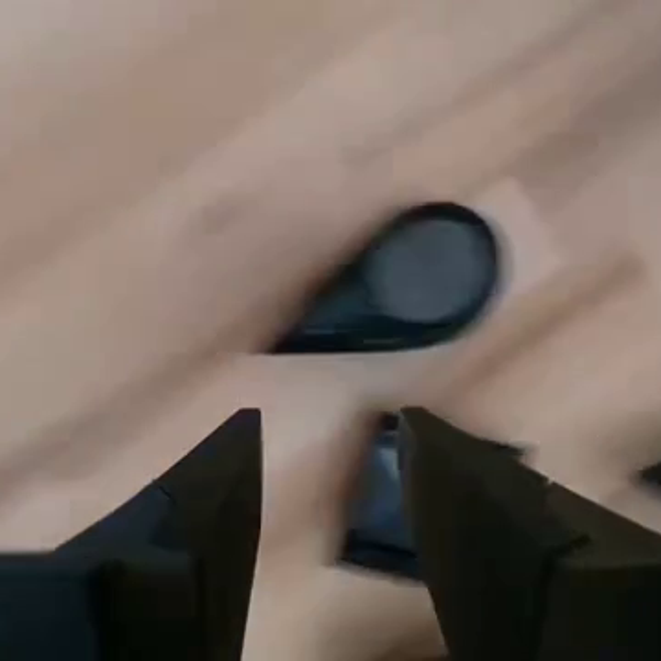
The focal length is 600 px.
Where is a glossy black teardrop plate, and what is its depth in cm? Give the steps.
Pixel: (408, 294)
Opposite edges: (353, 259), (434, 343)
Apparent span = sqrt((434 - 353)**2 + (343 - 259)**2) = 117 px
True span ~ 4.5 cm
Depth = focal length * true span / apparent span = 600 * 4.5 / 117 = 23.1 cm
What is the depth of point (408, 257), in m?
0.21
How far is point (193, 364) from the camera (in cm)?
22.4
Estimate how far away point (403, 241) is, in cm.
21.5
